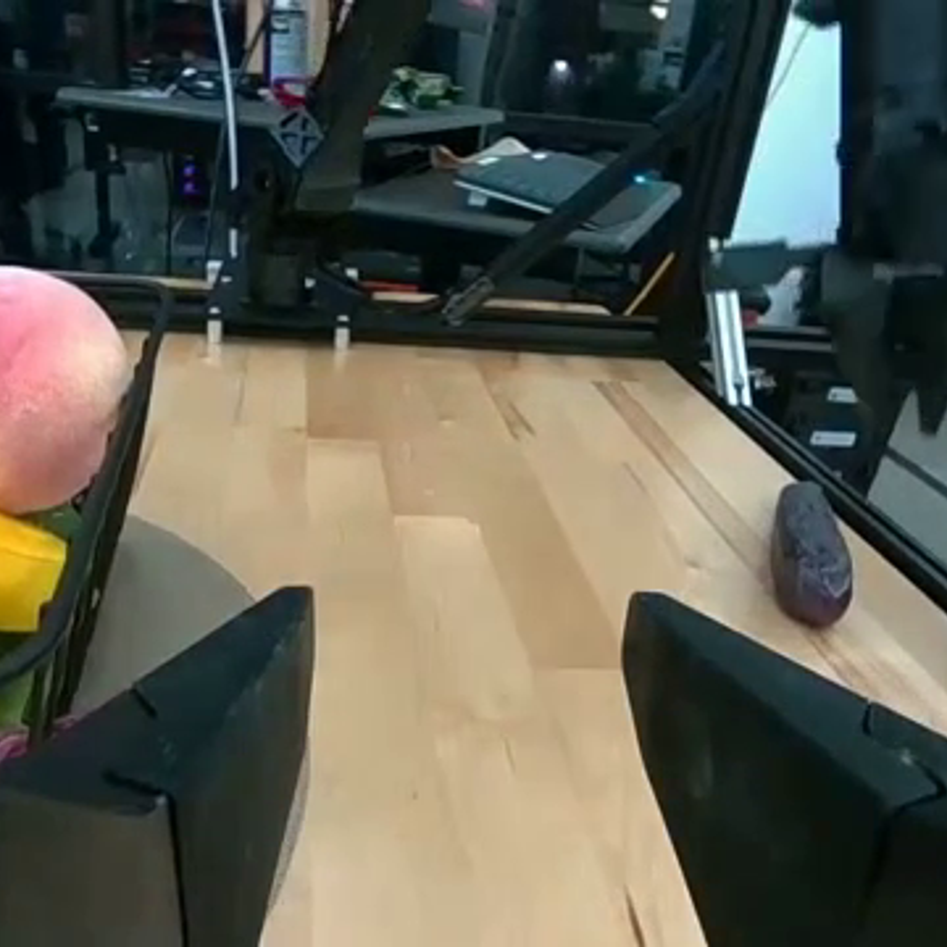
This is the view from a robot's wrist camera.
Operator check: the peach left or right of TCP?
I'd say left.
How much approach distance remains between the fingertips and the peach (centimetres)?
Still 15.7 centimetres.
